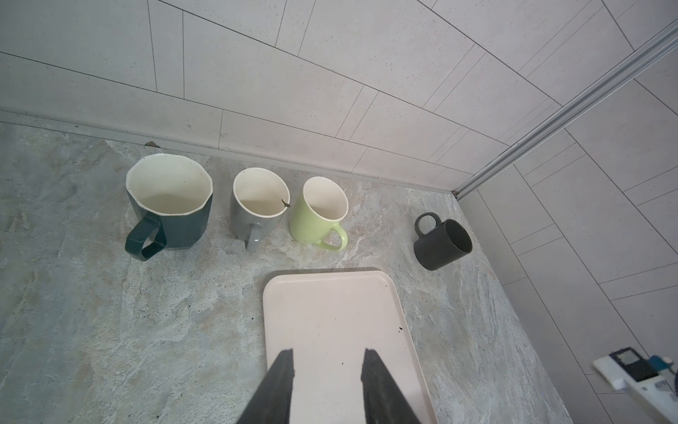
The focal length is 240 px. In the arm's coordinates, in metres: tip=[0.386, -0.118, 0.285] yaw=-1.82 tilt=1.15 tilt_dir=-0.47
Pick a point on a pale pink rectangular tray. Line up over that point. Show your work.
Pale pink rectangular tray: pixel (330, 314)
Spot straight below the gripper: (227, 397)
Offset right in the picture ≈ 0.141 m
Offset up in the picture ≈ 0.111 m
Picture right, in the arm's axes = (cos(yaw), sin(yaw)) = (cos(-1.82), sin(-1.82)) = (-0.247, -0.969)
Picture up, in the arm's axes = (-sin(yaw), cos(yaw)) = (0.969, -0.247)
Move = offset right · picture right + offset up · picture up = 0.141 · (-0.247, -0.969) + 0.111 · (0.969, -0.247) = (0.073, -0.164) m
New position = tip + move = (0.386, -0.118) + (0.073, -0.164) = (0.459, -0.282) m
Distance to move = √(0.073² + (-0.164)²) = 0.180 m
Lined up to begin with (within 0.02 m)? 0.180 ≥ 0.02, so no
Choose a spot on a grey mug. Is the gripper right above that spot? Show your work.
Grey mug: pixel (260, 195)
Spot straight below the gripper: (227, 397)
Offset right in the picture ≈ -0.017 m, after correcting for the viewing angle (in raw pixels, the point is right of the landing spot)
Offset up in the picture ≈ 0.250 m
Picture right, in the arm's axes = (cos(yaw), sin(yaw)) = (cos(-1.82), sin(-1.82)) = (-0.247, -0.969)
Picture up, in the arm's axes = (-sin(yaw), cos(yaw)) = (0.969, -0.247)
Move = offset right · picture right + offset up · picture up = -0.017 · (-0.247, -0.969) + 0.250 · (0.969, -0.247) = (0.246, -0.045) m
New position = tip + move = (0.386, -0.118) + (0.246, -0.045) = (0.632, -0.163) m
Distance to move = √(0.246² + (-0.045)²) = 0.250 m
Lined up (within 0.02 m)? 0.250 ≥ 0.02, so no
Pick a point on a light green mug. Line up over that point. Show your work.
Light green mug: pixel (311, 212)
Spot straight below the gripper: (227, 397)
Offset right in the picture ≈ 0.059 m
Offset up in the picture ≈ 0.216 m
Picture right, in the arm's axes = (cos(yaw), sin(yaw)) = (cos(-1.82), sin(-1.82)) = (-0.247, -0.969)
Picture up, in the arm's axes = (-sin(yaw), cos(yaw)) = (0.969, -0.247)
Move = offset right · picture right + offset up · picture up = 0.059 · (-0.247, -0.969) + 0.216 · (0.969, -0.247) = (0.195, -0.111) m
New position = tip + move = (0.386, -0.118) + (0.195, -0.111) = (0.581, -0.229) m
Distance to move = √(0.195² + (-0.111)²) = 0.224 m
Lined up to begin with (within 0.02 m)? 0.224 ≥ 0.02, so no
